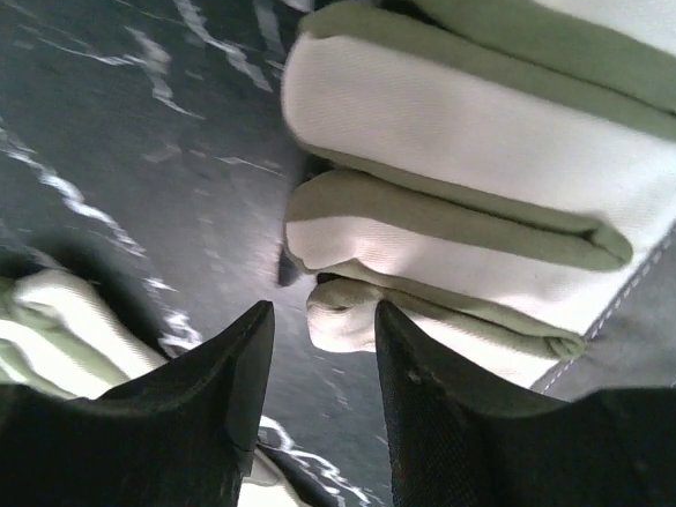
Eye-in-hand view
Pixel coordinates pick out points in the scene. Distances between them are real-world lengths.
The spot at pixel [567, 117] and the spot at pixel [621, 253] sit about 42 mm from each other.
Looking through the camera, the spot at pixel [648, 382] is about 151 mm away.
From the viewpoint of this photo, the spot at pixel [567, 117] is 98 mm away.
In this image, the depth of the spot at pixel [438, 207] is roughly 117 mm.
